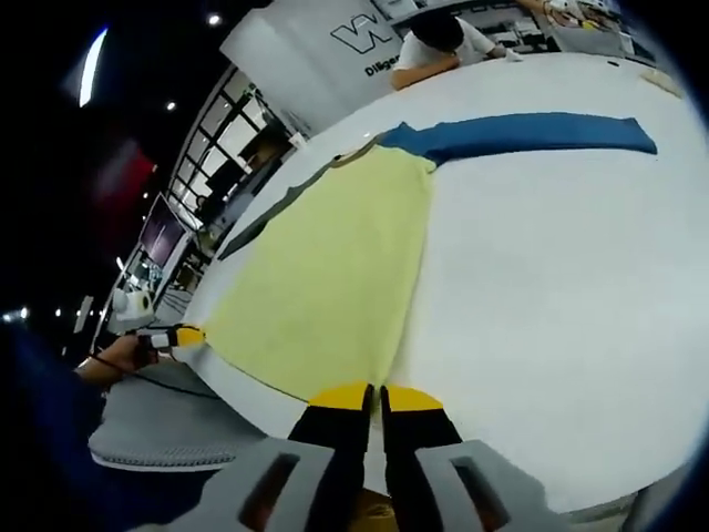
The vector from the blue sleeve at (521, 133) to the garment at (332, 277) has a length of 267 mm.
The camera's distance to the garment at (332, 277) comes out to 223 mm.
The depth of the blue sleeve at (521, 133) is 185 mm.
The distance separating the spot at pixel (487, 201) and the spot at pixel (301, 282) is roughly 204 mm.
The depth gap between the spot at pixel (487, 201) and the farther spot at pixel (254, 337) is 73 mm.
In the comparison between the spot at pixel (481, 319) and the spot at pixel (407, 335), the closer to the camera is the spot at pixel (481, 319).
